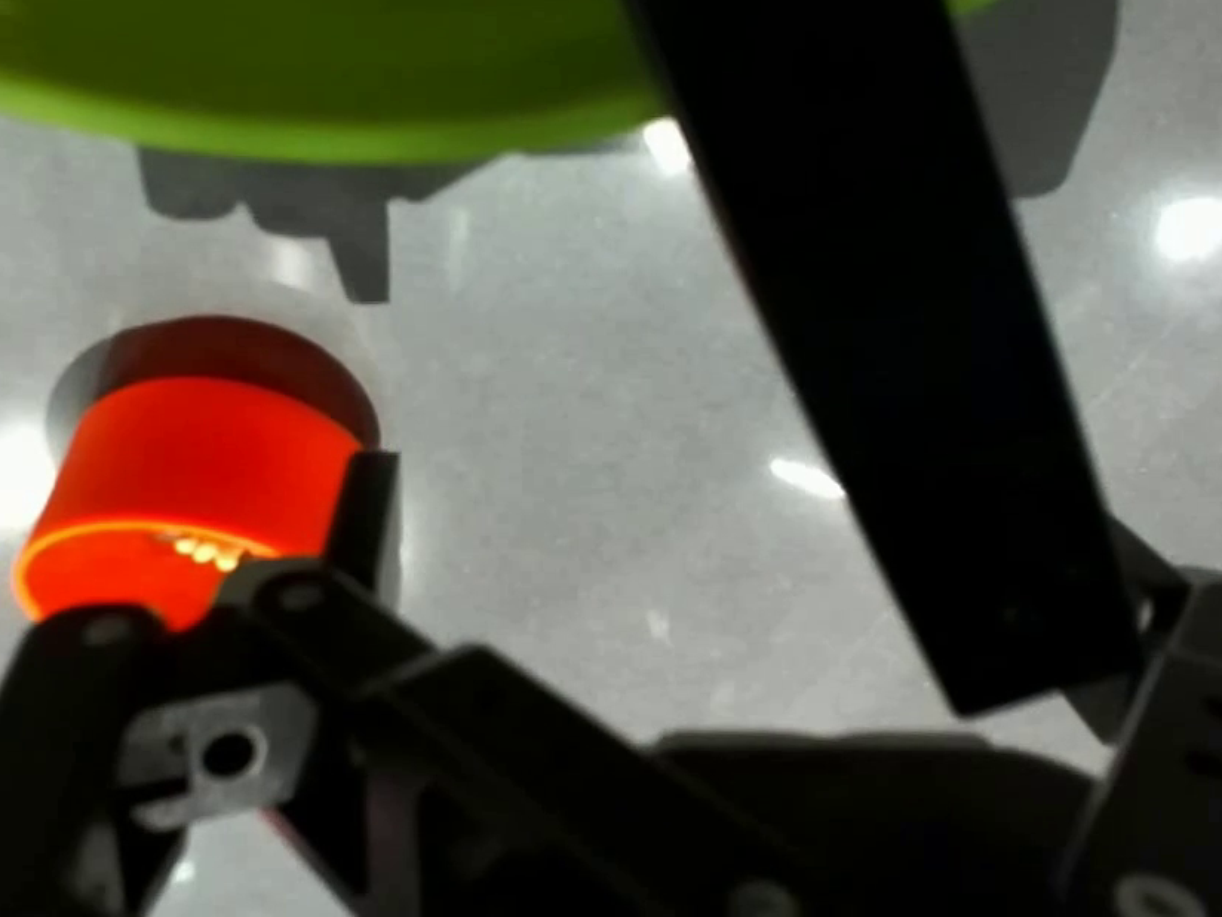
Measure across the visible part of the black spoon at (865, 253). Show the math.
True size ≈ 1.9 cm
Opposite edges: (754, 300), (1006, 195)
Size in pixels = √((1006 − 754)² + (300 − 195)²) = 273 px
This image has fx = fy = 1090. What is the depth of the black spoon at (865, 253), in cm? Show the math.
Distance = focal length × true size / size in pixels = 1090 × 1.9 / 273 = 7.6 cm
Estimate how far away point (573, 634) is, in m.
0.26
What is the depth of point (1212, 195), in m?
0.20
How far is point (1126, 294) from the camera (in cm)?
21.4
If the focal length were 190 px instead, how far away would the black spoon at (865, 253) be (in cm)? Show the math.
Distance = focal length × true size / size in pixels = 190 × 1.9 / 273 = 1.3 cm
